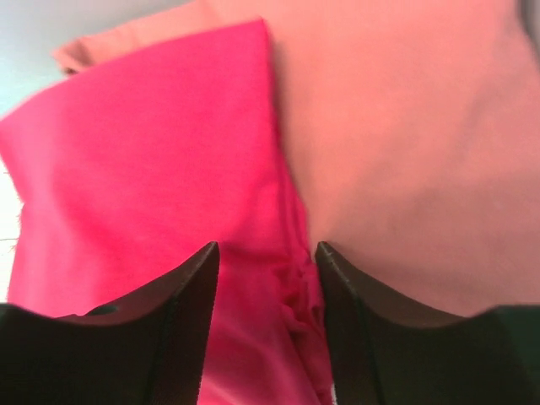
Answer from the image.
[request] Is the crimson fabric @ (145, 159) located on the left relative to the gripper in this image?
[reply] Yes
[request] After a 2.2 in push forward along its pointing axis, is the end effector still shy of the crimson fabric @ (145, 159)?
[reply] No
